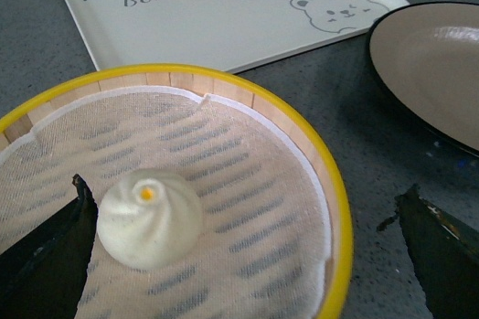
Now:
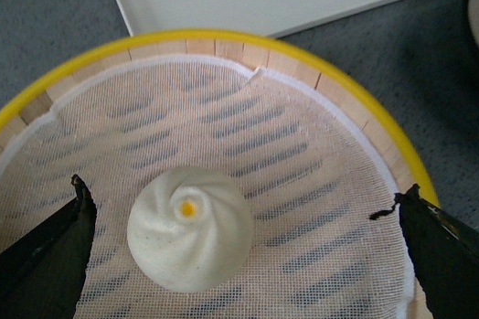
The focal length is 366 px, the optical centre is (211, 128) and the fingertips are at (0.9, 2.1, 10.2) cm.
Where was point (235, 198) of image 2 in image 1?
[187, 189]
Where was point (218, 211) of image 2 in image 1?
[172, 196]
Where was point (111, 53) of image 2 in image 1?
[83, 84]
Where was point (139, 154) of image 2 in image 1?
[107, 166]
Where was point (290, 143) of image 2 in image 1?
[234, 153]
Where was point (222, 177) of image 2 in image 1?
[176, 175]
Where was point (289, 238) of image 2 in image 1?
[234, 225]
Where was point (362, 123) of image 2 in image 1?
[288, 131]
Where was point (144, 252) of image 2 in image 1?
[111, 232]
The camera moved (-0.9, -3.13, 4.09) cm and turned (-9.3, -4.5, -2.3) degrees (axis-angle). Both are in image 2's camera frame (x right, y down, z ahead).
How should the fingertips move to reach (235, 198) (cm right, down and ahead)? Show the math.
In image 1: (187, 189)
Lens distortion: small
Corrected for the turn = (187, 189) rotated by (9.3, 4.5, 2.3) degrees = (215, 129)
Disparity in y = 129 - 198 = -69 px
Pixels from centre = 129 - 128 = 1 px
Depth = (focal length · move down - pixels from centre · move ahead) / disparity = (366 · (-3.13) - 1 · 4.09) / (-69) = (-1145.58 - 4.09) / (-69) = -1149.67 / (-69) = 16.7 cm
Right of the camera = (x - centre x) · depth / focal length = (235 - 211) · 16.7 / 366 = 1.1 cm
Down from the camera = (y - centre y) · depth / focal length = (198 - 128) · 16.7 / 366 = 3.2 cm
Offset = (right, down, depth) - fingertips = (1.1, 3.2, 16.7) - (0.9, 2.1, 10.2) = (0.2, 1.1, 6.5) cm
Between the fingers? no
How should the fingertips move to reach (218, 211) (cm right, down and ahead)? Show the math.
In image 1: (172, 196)
Lens distortion: small
Corrected for the turn = (172, 196) rotated by (9.3, 4.5, 2.3) degrees = (200, 135)
Disparity in y = 135 - 211 = -76 px
Pixels from centre = 135 - 128 = 7 px
Depth = (focal length · move down - pixels from centre · move ahead) / disparity = (366 · (-3.13) - 7 · 4.09) / (-76) = (-1145.58 - 28.63) / (-76) = -1174.21 / (-76) = 15.5 cm
Right of the camera = (x - centre x) · depth / focal length = (218 - 211) · 15.5 / 366 = 0.3 cm
Down from the camera = (y - centre y) · depth / focal length = (211 - 128) · 15.5 / 366 = 3.5 cm
Offset = (right, down, depth) - fingertips = (0.3, 3.5, 15.5) - (0.9, 2.1, 10.2) = (-0.6, 1.4, 5.3) cm
Between the fingers? no
